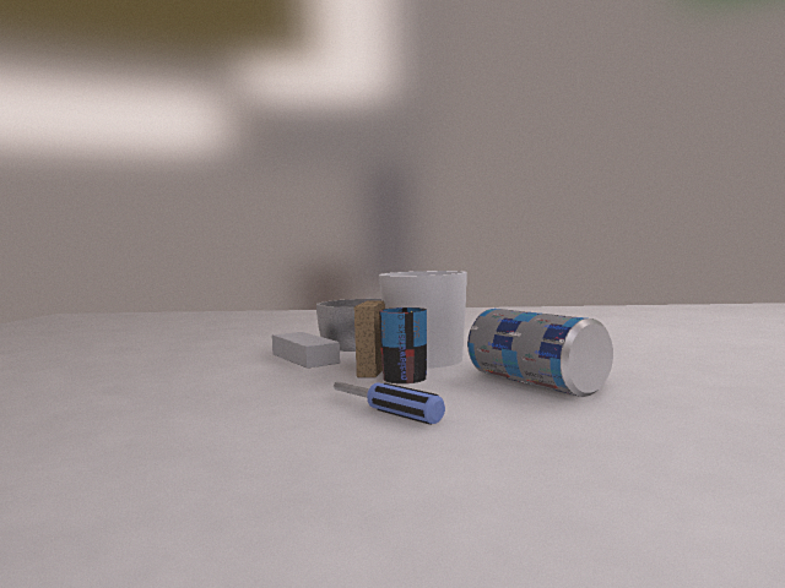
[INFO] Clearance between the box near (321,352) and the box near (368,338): 4.1 centimetres
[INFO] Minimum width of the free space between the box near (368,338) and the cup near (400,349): 0.6 centimetres
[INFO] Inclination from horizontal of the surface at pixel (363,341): 90 degrees
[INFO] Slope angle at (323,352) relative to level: 90 degrees
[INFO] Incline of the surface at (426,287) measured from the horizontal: 87 degrees
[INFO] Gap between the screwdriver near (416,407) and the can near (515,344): 10.4 centimetres
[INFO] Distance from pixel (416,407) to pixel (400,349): 12.8 centimetres
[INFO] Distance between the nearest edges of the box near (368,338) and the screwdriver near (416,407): 7.3 centimetres
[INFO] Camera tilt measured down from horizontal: 5 degrees
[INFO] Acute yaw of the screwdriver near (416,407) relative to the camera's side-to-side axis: 46 degrees
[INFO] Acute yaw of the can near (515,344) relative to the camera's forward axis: 34 degrees
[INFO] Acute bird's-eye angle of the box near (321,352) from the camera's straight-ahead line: 32 degrees
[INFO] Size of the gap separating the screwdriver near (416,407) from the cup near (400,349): 6.3 centimetres
